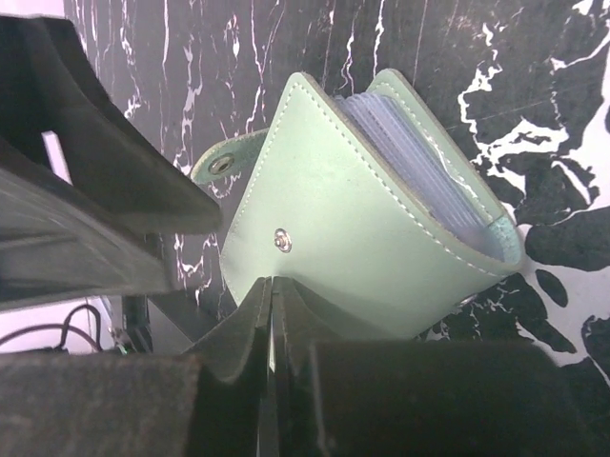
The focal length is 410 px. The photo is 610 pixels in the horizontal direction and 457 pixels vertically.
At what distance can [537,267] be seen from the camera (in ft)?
0.355

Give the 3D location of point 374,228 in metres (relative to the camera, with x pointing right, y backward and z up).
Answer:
(0.018, -0.110, 0.000)

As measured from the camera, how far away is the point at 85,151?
7.23 inches

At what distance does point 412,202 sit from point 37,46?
0.173 meters

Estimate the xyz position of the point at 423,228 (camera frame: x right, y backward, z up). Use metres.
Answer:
(0.028, -0.100, 0.000)

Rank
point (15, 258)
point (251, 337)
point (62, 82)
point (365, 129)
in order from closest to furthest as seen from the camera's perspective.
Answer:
point (251, 337), point (365, 129), point (15, 258), point (62, 82)

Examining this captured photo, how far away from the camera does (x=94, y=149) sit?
0.599 feet

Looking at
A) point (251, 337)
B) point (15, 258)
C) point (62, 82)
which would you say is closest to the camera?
point (251, 337)

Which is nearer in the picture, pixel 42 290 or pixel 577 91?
pixel 577 91

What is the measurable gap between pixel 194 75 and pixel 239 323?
0.616 feet

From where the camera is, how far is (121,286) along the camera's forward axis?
0.143 meters

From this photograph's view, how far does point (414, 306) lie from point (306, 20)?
11.5cm

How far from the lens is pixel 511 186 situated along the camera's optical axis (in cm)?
11.0

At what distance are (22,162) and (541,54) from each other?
0.152m

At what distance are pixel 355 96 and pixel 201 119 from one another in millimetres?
144

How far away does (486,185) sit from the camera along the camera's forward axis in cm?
11.4

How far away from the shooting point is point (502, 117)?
10.9cm

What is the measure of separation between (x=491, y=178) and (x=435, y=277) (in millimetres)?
32

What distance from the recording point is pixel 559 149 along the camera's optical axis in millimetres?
100

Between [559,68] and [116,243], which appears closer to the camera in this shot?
[559,68]

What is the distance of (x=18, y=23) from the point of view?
0.168 meters

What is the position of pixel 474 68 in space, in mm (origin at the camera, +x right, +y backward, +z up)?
(45, -113, 43)

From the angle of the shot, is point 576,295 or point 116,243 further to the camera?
point 116,243
